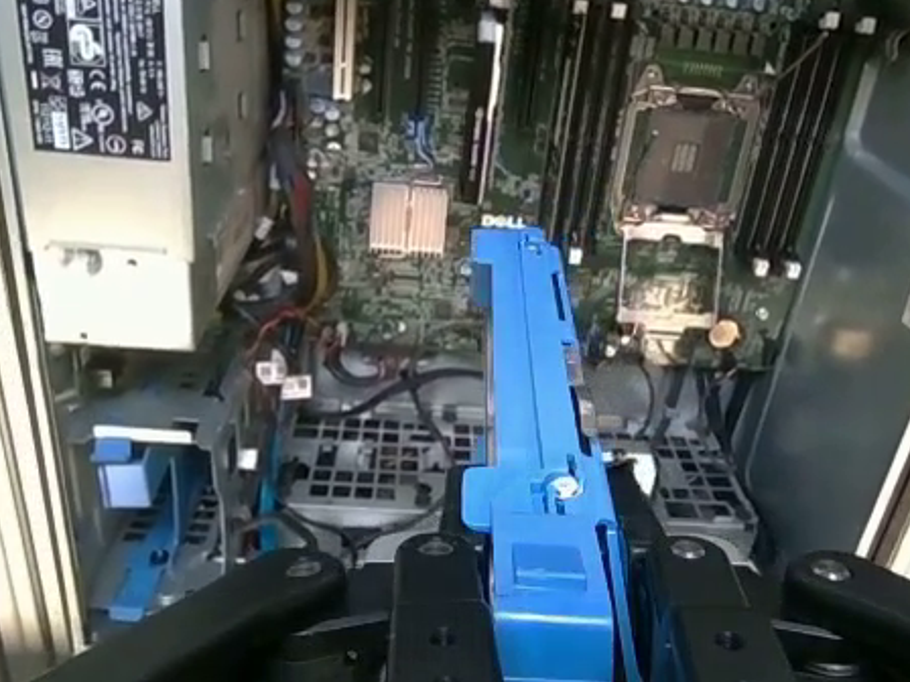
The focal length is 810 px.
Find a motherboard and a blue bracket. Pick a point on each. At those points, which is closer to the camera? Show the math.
Motherboard: at (602, 57), depth ≈ 43.8 cm
Blue bracket: at (543, 504), depth ≈ 14.0 cm
Depths: 14.0 < 43.8
Closer to the camera: blue bracket
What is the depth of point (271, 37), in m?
0.427
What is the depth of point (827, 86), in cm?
45.5
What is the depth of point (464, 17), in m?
0.432
